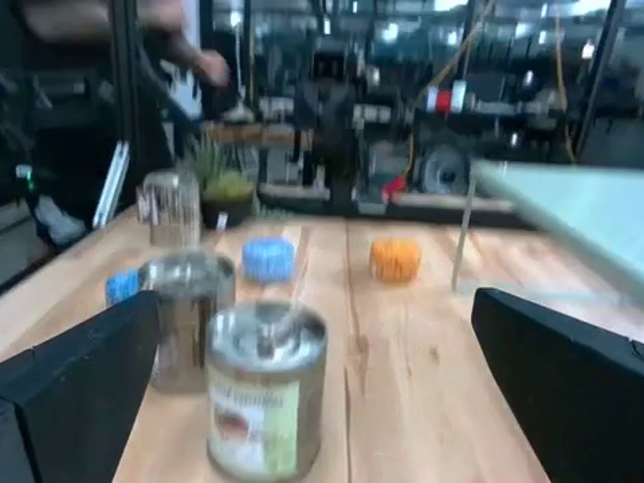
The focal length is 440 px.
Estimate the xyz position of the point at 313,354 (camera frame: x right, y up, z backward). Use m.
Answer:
(-0.006, -0.065, -0.251)

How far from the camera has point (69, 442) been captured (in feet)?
0.214

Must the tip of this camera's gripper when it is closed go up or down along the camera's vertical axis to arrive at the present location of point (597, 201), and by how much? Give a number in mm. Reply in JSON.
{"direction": "up", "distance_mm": 50}

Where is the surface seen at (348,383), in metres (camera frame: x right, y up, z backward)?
(0.021, -0.116, -0.362)

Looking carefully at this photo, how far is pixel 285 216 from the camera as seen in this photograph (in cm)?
73.3

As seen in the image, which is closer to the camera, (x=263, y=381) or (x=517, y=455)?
(x=263, y=381)

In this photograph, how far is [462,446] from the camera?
312mm

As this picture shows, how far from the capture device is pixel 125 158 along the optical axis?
70.5 centimetres

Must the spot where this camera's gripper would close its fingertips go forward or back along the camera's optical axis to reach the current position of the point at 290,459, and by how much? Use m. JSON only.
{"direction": "forward", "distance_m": 0.152}

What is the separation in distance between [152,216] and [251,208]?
168 millimetres

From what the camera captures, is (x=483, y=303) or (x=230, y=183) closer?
(x=483, y=303)

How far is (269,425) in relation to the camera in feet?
0.806

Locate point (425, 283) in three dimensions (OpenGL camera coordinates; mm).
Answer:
(126, -52, -549)

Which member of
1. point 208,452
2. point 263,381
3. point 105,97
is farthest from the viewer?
point 105,97

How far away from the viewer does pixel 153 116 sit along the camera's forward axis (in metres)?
0.712

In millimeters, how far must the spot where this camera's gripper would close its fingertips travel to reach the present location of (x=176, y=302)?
226

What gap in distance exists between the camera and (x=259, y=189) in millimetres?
767

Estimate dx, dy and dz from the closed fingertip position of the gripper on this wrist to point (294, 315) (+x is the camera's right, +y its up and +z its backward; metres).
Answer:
(-0.020, -0.031, -0.179)

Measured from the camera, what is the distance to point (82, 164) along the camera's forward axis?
2.702 ft

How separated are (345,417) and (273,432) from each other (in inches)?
3.59

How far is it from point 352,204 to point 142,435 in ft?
1.747

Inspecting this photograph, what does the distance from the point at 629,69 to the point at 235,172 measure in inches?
136.79

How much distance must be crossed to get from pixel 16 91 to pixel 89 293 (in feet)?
1.656

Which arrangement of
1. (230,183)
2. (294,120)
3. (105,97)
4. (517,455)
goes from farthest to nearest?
(105,97), (230,183), (294,120), (517,455)

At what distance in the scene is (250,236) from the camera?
0.653 m

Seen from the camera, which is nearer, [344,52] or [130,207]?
[344,52]

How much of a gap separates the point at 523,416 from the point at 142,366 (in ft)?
0.267
